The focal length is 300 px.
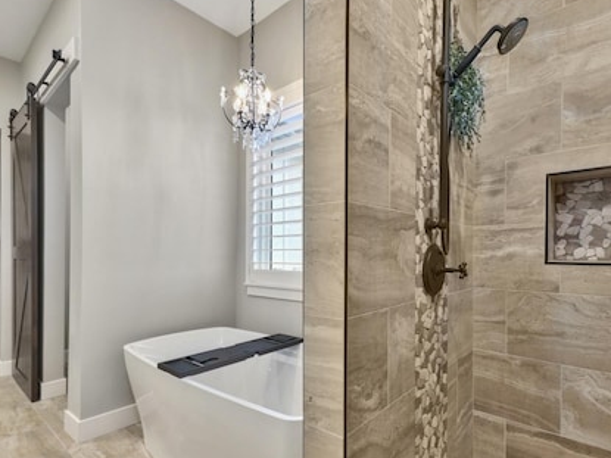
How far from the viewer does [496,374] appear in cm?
145

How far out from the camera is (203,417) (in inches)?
53.2

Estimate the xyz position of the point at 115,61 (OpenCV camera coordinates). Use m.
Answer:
(-1.14, -1.01, 2.03)

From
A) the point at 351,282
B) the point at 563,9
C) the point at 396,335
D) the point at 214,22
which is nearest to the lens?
the point at 351,282

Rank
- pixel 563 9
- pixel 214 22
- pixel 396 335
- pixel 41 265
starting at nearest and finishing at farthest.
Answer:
pixel 396 335 → pixel 563 9 → pixel 214 22 → pixel 41 265

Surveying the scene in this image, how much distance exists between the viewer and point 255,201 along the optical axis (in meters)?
1.75

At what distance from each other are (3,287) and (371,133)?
333cm

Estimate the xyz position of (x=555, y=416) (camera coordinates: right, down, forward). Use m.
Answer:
(1.17, 0.87, 1.26)

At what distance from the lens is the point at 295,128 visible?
161cm

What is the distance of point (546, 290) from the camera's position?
52.3 inches

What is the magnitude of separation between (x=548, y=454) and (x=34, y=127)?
3.70 meters

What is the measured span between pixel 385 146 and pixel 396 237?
277 mm

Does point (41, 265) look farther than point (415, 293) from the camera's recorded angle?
Yes

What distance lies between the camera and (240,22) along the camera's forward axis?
1742mm

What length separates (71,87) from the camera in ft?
6.88

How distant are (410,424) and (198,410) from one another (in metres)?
0.95

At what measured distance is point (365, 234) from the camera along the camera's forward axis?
797 mm

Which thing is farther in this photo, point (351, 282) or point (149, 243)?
point (149, 243)

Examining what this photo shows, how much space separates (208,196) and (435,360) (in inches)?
58.8

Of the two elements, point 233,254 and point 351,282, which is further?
point 233,254

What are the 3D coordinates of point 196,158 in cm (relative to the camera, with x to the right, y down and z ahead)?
(-63, -41, 191)

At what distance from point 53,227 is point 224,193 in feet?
5.17

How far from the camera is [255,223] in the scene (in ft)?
5.74
